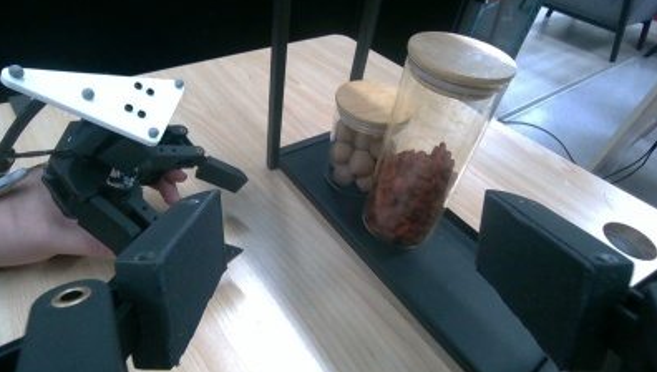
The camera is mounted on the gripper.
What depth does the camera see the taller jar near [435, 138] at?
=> Around 23.3 centimetres.
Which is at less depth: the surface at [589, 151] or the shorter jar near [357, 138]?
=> That would be the shorter jar near [357, 138].
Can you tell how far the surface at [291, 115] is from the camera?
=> Approximately 44.8 centimetres.
